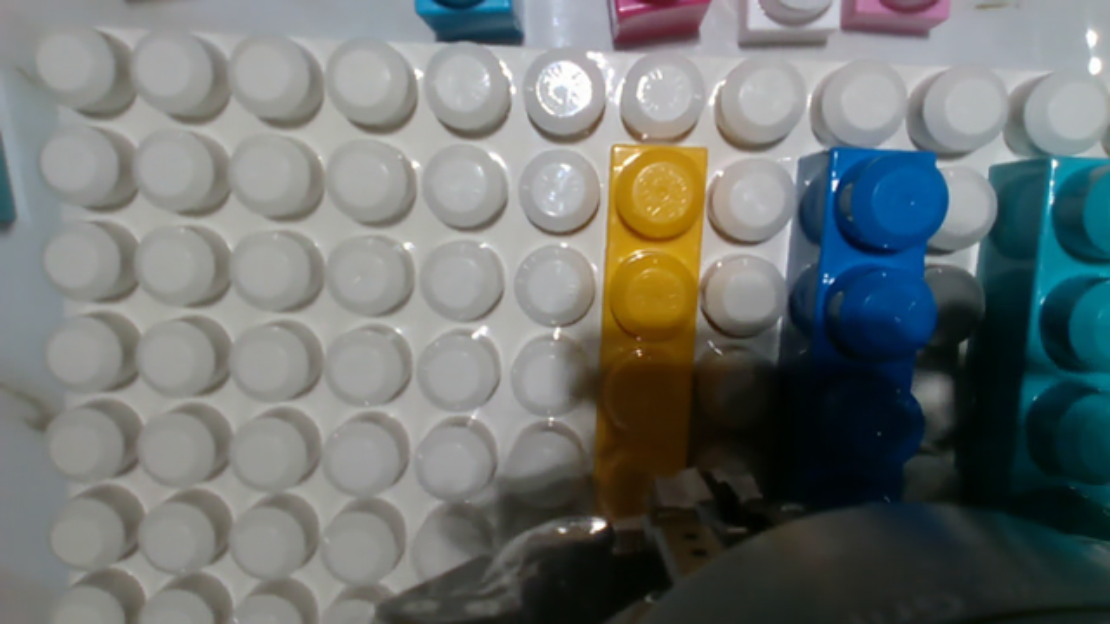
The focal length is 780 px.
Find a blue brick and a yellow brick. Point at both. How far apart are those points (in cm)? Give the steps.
Blue brick: at (857, 335), depth ≈ 22.5 cm
Yellow brick: at (656, 174), depth ≈ 24.2 cm
Offset across the image ≈ 7.4 cm
Depth offset = 24.2 - 22.5 = 1.7 cm
Distance = sqrt(offset across the image^2 + depth offset^2) = sqrt(7.4^2 + 1.7^2) = 7.6 cm
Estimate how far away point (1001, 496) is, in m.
0.25
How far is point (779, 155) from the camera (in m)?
0.27
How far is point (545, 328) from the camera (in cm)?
27.6
